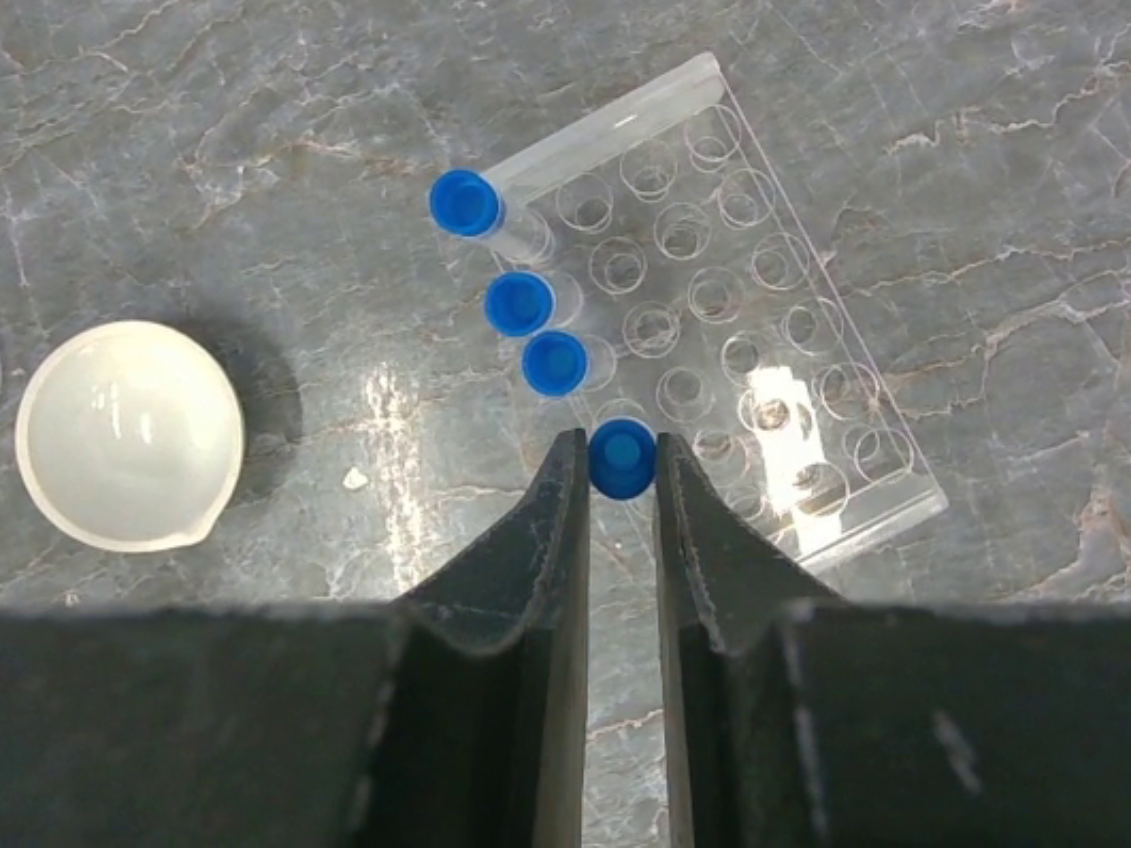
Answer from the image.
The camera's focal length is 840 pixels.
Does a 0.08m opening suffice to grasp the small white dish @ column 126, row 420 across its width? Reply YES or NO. YES
